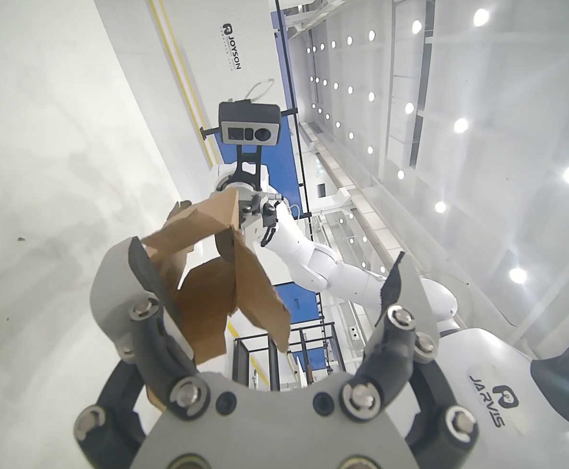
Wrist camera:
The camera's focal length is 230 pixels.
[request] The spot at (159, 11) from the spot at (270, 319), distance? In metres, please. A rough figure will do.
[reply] 3.0 metres
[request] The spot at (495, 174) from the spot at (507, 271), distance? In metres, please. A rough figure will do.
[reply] 1.6 metres
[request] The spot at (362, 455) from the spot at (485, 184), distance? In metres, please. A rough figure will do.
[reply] 5.1 metres
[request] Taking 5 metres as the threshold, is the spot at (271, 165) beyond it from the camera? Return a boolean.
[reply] False
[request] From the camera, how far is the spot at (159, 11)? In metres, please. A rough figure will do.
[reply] 2.0 metres
